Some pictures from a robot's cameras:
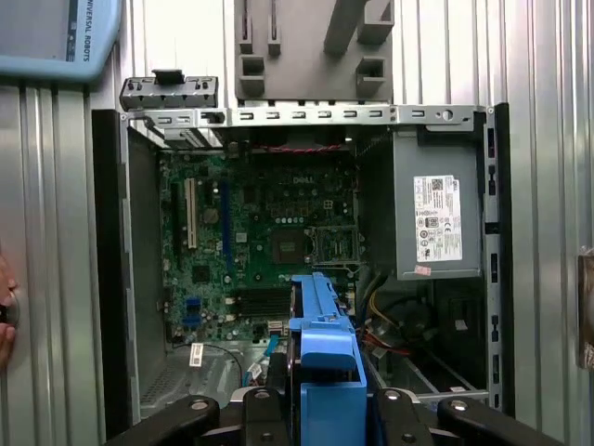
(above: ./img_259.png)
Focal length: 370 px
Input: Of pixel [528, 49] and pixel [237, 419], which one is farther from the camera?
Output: Pixel [528, 49]
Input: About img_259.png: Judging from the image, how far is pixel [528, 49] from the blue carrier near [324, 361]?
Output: Around 57.4 centimetres
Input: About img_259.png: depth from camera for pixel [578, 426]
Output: Around 51.0 centimetres
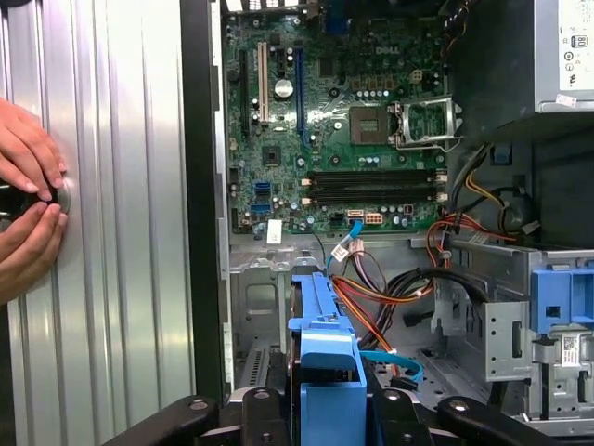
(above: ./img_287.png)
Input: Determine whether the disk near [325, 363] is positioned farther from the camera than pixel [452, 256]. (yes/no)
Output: No
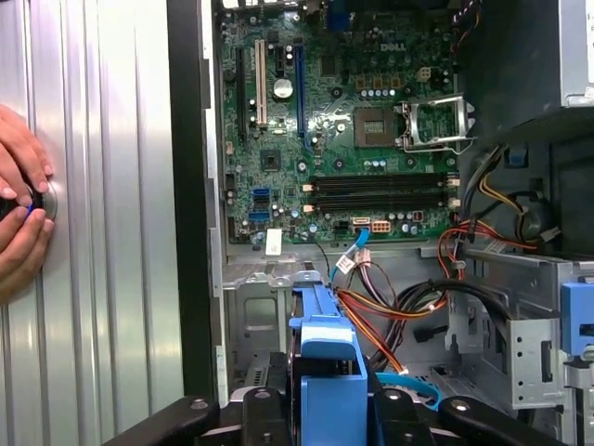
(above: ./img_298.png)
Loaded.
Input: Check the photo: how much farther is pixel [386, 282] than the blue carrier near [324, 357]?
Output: Around 28.5 centimetres
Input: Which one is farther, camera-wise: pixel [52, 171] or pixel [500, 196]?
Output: Pixel [52, 171]
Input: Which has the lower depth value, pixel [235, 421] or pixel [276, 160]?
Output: Pixel [235, 421]
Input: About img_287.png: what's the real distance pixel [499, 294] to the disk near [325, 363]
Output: Around 26.1 centimetres
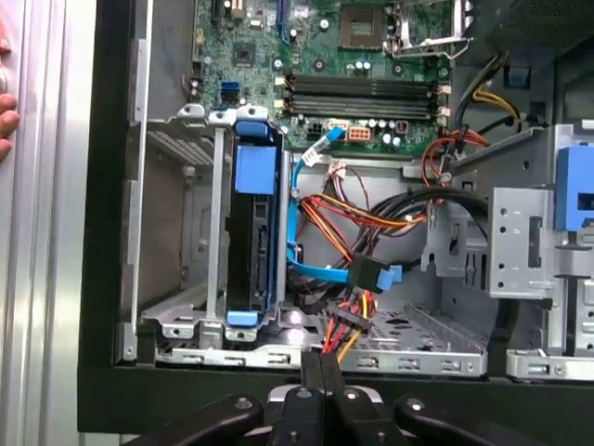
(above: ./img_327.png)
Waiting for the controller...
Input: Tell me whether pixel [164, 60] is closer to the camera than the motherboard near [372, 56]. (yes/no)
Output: Yes
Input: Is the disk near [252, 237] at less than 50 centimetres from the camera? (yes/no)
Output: Yes
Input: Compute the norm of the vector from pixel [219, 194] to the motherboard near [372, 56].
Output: Around 23.4 centimetres
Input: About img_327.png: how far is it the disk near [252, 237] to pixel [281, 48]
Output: Around 22.6 centimetres
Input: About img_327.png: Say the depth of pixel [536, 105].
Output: Around 36.0 centimetres
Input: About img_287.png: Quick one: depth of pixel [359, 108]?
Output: Around 41.4 centimetres
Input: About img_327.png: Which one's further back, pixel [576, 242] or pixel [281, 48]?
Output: Pixel [281, 48]
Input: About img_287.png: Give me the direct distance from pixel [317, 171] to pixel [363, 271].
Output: Around 12.4 centimetres
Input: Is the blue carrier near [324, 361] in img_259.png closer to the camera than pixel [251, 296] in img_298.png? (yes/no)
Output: Yes
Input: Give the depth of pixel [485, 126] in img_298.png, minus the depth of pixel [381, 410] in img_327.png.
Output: 24.4 centimetres
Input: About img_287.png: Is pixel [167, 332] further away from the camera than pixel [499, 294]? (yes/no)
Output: Yes
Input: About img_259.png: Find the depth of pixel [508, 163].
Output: Around 32.5 centimetres
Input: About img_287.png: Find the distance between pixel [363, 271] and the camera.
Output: Around 40.6 centimetres
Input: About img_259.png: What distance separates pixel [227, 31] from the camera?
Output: Around 48.3 centimetres
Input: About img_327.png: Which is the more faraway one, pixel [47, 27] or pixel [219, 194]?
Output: Pixel [47, 27]
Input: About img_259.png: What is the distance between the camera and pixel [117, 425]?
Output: Around 30.9 centimetres
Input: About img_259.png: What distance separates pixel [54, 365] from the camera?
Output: Around 47.8 centimetres
